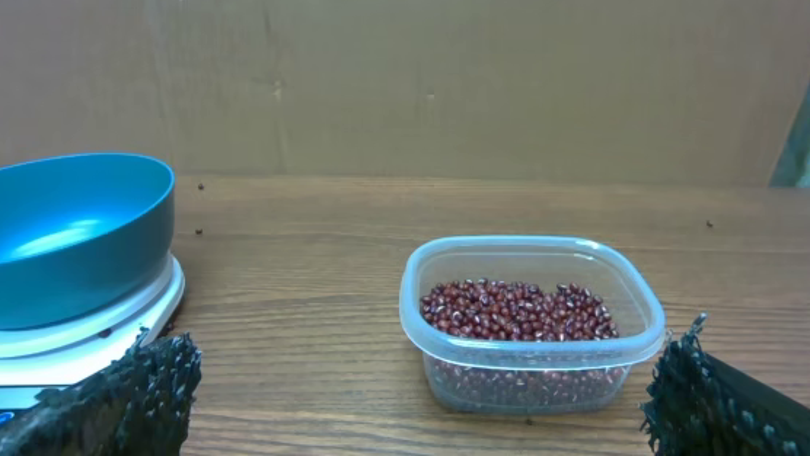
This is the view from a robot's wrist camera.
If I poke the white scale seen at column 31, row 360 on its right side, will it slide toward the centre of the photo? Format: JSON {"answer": "no"}
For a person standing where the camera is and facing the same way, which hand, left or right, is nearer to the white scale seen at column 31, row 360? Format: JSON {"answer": "left"}
